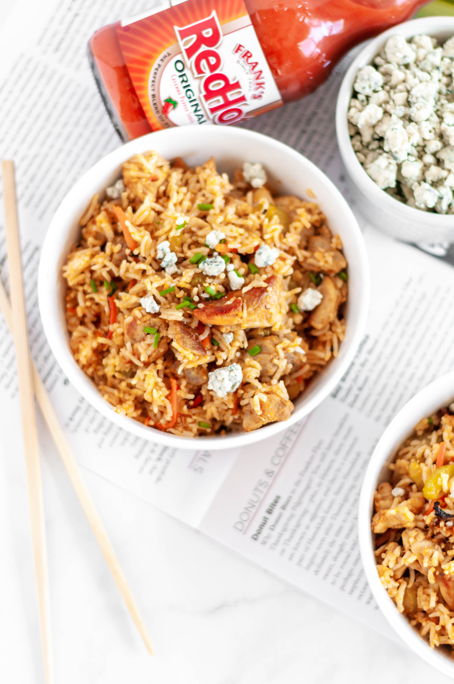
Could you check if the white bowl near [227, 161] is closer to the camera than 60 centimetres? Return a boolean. true
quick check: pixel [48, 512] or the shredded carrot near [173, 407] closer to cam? That would be the shredded carrot near [173, 407].
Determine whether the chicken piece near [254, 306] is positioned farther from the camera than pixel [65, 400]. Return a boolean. false
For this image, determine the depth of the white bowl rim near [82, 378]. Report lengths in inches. 13.7 inches from the camera.
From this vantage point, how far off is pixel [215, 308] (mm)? 327 millimetres from the camera.
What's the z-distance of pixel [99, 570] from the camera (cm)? Roughly 41.0 centimetres.
